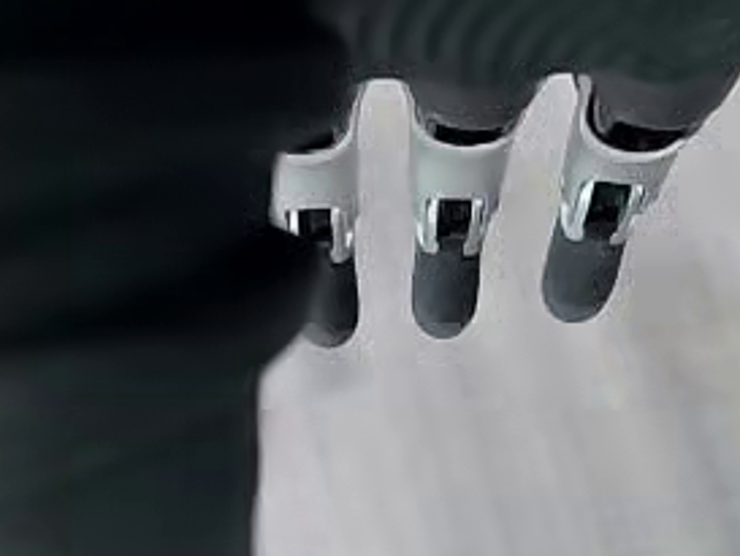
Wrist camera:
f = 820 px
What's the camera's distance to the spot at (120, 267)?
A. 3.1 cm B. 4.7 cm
B
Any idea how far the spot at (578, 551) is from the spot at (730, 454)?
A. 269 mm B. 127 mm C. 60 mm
B
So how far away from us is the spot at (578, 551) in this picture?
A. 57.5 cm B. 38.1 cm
A
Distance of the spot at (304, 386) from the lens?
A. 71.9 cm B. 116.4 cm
A
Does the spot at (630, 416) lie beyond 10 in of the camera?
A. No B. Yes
B
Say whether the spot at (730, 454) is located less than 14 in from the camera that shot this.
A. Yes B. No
B
